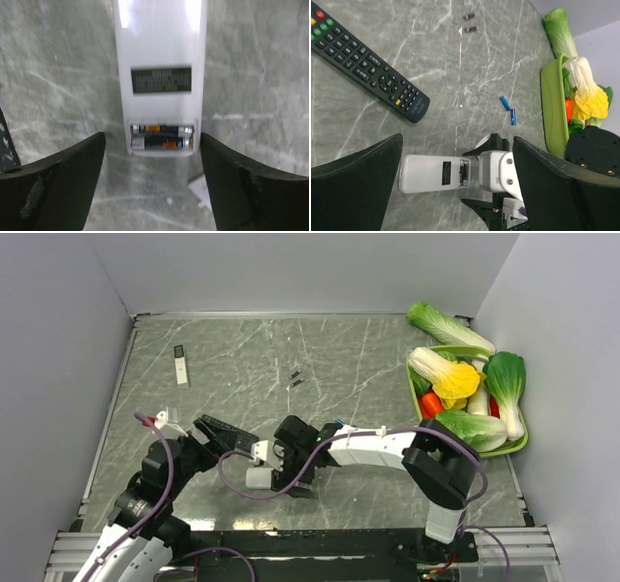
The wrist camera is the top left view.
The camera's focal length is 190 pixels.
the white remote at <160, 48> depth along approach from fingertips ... 2 centimetres.
